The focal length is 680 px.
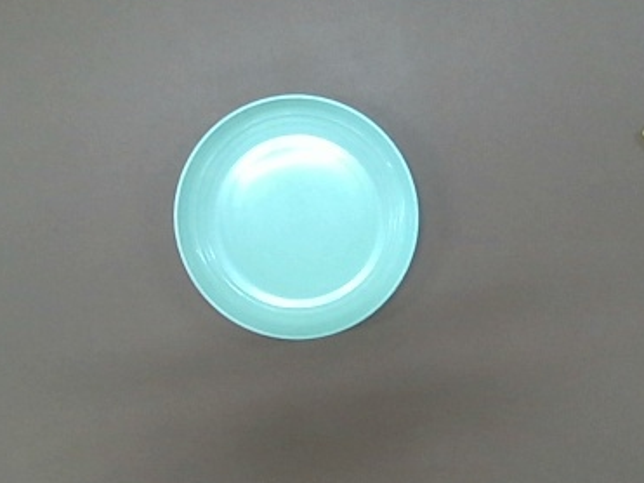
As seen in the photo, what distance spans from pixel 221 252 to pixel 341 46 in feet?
0.65

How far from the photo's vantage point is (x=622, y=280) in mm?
574

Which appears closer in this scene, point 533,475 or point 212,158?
point 212,158

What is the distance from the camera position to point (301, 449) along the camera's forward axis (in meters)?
0.58

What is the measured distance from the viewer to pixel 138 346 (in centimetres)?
57.8

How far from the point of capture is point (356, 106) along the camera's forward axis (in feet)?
1.85

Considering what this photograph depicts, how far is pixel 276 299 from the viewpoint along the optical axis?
563 millimetres

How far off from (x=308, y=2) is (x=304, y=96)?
8.2 centimetres

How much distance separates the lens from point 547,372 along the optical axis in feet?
1.90

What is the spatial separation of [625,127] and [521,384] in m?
0.23

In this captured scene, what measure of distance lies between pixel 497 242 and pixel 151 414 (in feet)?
1.09

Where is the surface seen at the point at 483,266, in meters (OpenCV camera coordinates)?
(0.137, 0.022, 0.573)

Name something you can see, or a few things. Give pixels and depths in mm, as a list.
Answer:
- empty green plate [297,216]: 559 mm

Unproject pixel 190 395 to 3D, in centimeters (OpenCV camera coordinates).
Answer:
(-11.5, 13.4, 58.1)

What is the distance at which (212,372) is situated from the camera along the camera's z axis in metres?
0.58

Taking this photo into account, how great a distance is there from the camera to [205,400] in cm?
58.1
